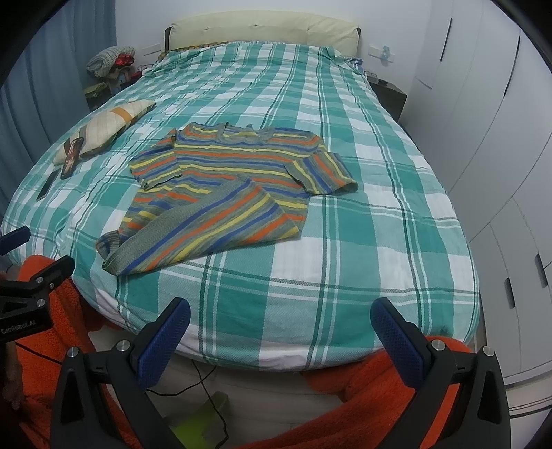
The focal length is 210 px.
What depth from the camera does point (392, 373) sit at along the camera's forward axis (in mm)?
212

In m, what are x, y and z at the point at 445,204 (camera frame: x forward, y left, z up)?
(0.394, -0.401, 0.082)

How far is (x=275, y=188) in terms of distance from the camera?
39.3 cm

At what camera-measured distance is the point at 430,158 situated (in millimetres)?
1230

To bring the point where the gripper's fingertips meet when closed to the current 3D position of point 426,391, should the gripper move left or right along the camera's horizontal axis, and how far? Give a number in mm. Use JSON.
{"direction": "right", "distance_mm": 47}

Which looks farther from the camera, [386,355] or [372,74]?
[372,74]

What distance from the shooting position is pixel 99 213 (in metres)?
0.337

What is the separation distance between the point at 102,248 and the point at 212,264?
0.215 metres

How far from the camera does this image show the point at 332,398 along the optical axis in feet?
1.848

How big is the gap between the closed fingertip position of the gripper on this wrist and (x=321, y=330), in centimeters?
19.9

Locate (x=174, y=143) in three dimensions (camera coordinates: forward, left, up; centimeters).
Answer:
(47.4, 27.8, 25.0)

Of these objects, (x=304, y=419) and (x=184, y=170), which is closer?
(x=184, y=170)

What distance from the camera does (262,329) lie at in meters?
0.291

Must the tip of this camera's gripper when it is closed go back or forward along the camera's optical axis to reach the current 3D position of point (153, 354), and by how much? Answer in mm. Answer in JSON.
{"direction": "back", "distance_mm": 63}

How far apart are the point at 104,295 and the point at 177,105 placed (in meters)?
0.727

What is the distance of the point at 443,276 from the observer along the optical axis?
30.4 cm

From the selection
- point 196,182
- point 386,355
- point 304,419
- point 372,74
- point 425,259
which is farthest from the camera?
point 372,74

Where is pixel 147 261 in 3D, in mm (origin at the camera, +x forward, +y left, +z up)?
(295, 213, -38)

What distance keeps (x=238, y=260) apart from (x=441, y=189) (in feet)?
1.698

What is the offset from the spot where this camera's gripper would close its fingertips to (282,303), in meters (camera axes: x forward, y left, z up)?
(0.167, -0.003, -0.058)

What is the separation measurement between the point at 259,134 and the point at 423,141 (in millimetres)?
1548

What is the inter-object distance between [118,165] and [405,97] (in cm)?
192.7

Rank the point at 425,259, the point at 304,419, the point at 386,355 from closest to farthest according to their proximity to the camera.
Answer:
the point at 386,355 → the point at 425,259 → the point at 304,419

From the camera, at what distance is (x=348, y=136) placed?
1.775 feet

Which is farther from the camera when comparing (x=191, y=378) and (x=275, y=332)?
(x=191, y=378)

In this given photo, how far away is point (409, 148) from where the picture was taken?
1.748 ft

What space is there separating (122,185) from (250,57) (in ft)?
4.421
